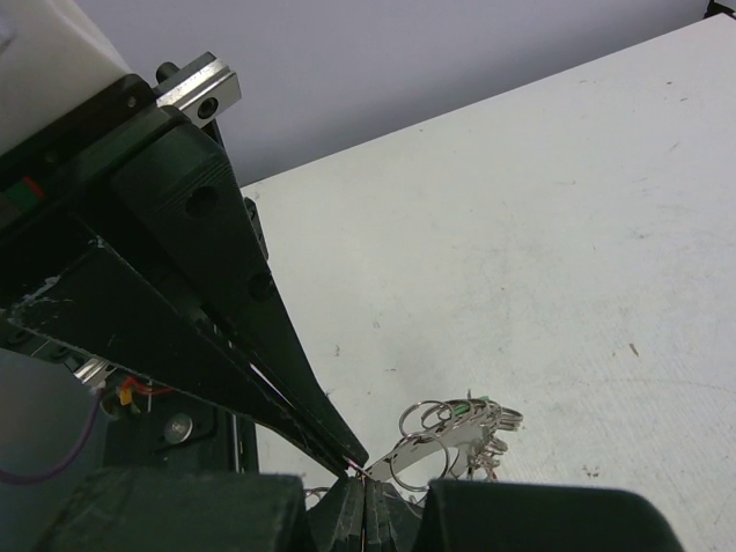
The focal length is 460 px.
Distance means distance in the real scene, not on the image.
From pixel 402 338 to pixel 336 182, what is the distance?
25.6 cm

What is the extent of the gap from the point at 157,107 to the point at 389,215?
45.7 centimetres

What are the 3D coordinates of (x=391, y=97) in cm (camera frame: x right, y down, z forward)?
(3.4, -25.6, 65.3)

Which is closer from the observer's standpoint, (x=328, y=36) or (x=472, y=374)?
(x=472, y=374)

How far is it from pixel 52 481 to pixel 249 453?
21.5 centimetres

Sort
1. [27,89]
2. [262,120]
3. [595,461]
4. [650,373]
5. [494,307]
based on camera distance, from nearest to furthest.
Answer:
[27,89] < [595,461] < [650,373] < [494,307] < [262,120]

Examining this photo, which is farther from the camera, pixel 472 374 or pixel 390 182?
pixel 390 182

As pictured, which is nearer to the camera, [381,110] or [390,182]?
[390,182]

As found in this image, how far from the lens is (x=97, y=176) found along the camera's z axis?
0.274 feet

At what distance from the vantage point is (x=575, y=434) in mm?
359

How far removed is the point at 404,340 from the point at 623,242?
0.236 m

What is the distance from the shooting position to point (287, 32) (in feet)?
1.808

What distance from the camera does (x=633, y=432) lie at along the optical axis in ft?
1.147

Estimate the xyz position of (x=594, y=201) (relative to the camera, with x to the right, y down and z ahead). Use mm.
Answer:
(241, -79, 483)

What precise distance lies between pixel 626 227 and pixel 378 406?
0.304 meters

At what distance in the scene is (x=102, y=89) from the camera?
8.9cm

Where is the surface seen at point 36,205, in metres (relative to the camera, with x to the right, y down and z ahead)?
(-0.060, -0.013, 0.081)

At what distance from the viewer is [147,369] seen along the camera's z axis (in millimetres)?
106

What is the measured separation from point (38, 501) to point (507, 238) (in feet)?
1.771

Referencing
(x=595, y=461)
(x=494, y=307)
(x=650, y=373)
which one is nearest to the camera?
(x=595, y=461)

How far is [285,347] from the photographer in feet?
0.423

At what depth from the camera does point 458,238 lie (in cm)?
49.9

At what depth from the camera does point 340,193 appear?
1.932 ft
